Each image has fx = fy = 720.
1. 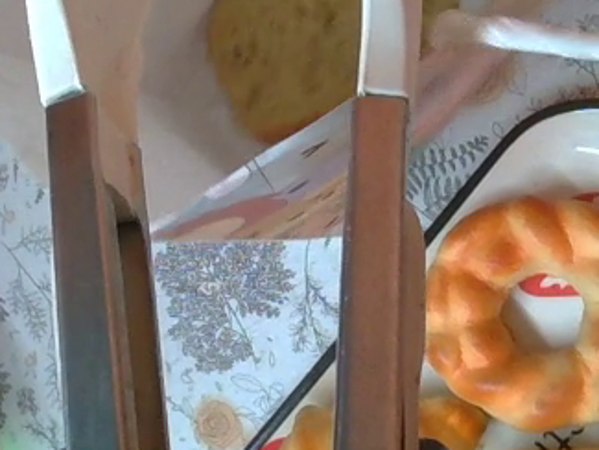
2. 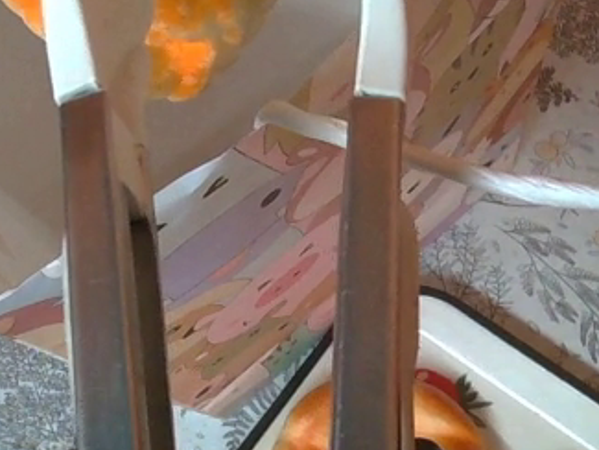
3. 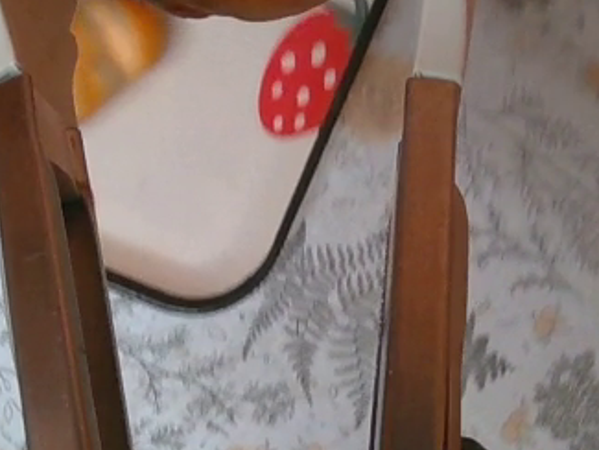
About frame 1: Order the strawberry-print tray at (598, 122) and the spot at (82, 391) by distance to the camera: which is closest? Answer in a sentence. Comparing the strawberry-print tray at (598, 122) with the spot at (82, 391), the nearer to the camera is the spot at (82, 391).
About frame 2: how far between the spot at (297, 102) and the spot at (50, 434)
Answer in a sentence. The segment joining the spot at (297, 102) and the spot at (50, 434) has a length of 30.8 cm.
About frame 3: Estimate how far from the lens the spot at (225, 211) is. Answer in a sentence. The depth of the spot at (225, 211) is 35.7 cm.
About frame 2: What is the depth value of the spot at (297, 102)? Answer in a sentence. Looking through the camera, the spot at (297, 102) is about 14.8 cm away.
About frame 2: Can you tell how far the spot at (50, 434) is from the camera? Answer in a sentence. The distance between the lens and the spot at (50, 434) is 38.5 cm.
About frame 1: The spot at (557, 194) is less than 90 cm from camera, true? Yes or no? yes
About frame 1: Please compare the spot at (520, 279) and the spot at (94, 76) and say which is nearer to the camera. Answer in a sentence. Of the spot at (520, 279) and the spot at (94, 76), the camera is closer to the spot at (94, 76).
